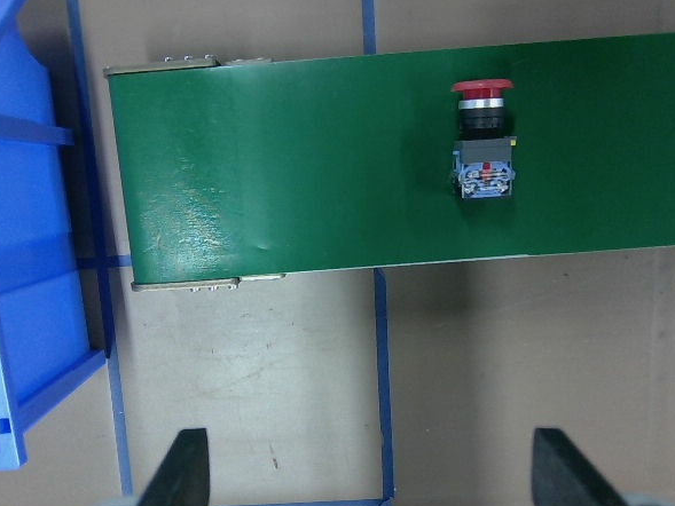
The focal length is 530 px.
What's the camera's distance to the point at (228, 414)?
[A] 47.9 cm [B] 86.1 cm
A
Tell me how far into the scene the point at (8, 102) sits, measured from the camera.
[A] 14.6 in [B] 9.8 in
A
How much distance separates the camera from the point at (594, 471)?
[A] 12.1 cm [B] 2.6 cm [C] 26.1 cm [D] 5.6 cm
A
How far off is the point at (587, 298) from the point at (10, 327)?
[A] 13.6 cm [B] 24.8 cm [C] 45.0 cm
C
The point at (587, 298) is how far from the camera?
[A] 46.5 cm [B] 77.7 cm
A
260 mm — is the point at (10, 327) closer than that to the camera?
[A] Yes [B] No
B
